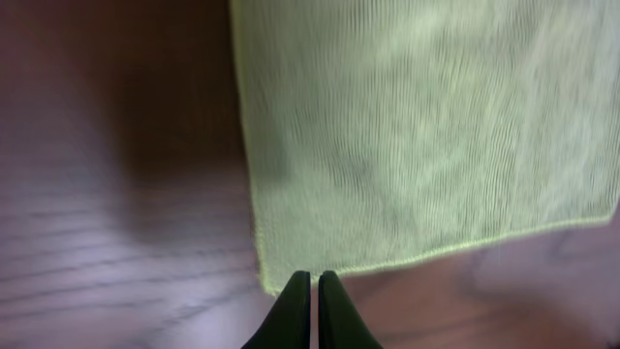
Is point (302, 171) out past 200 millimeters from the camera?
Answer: no
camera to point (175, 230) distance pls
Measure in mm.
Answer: 125 millimeters
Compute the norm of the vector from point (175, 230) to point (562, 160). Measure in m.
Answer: 0.263 meters
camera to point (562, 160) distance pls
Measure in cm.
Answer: 23.0 centimeters
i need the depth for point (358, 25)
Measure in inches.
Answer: 5.5 inches
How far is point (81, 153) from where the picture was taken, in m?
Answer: 0.106 meters
